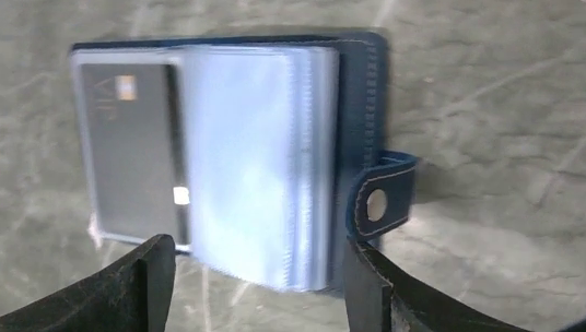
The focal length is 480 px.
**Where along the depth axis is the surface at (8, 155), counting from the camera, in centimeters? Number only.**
30

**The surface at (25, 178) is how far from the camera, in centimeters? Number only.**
29

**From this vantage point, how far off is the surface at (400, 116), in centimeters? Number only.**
17

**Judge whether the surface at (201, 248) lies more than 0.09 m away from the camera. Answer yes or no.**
Yes.

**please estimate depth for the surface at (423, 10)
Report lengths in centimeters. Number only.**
16

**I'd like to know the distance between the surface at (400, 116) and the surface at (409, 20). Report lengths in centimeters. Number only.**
3

